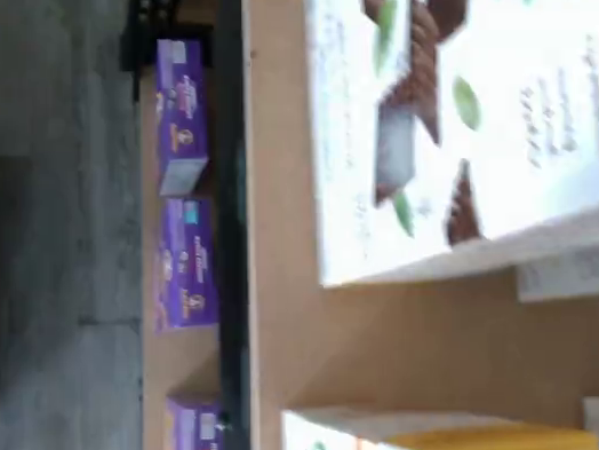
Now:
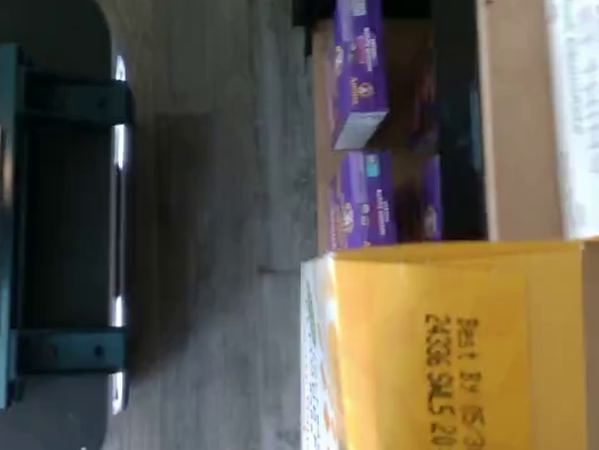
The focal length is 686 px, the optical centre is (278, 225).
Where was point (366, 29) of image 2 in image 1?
[185, 76]
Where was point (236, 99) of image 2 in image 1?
[58, 141]
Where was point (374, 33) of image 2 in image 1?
[193, 81]
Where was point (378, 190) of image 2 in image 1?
[196, 237]
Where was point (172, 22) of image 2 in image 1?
out of view
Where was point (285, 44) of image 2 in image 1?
[112, 88]
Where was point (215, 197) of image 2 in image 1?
[32, 244]
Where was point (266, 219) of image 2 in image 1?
[89, 267]
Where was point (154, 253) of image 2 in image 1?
out of view
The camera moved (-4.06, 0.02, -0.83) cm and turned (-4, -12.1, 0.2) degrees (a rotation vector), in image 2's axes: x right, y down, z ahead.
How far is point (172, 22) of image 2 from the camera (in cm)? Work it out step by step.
In image 1: out of view, so can't triangulate
Estimated depth ≈ 108.1 cm
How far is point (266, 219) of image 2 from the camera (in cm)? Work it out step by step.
In image 1: (89, 267)
Lens distortion: small
Corrected for the turn = (89, 267) rotated by (4, 12.1, -0.2) degrees = (239, 219)
Shift in x = 239 - 266 = -27 px
Pixels from centre = 239 - 278 = -39 px
Depth = (focal length × move right - pixels from centre × move ahead) / shift = (686 × (-4.06) - (-39) × (-0.83)) / (-27) = (-2785.16 - 32.37) / (-27) = -2817.53 / (-27) = 104.4 cm
